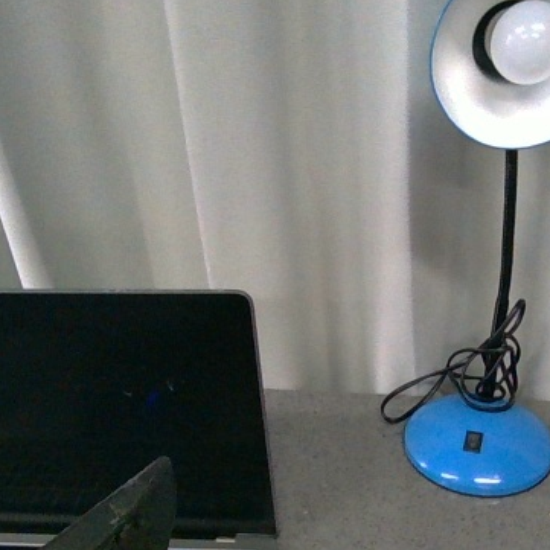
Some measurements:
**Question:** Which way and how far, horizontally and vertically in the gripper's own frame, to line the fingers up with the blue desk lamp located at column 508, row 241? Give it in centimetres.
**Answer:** 11.2 cm to the right / 11.4 cm down

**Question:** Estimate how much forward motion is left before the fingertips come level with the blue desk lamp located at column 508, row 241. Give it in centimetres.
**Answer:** Roughly 40.7 cm

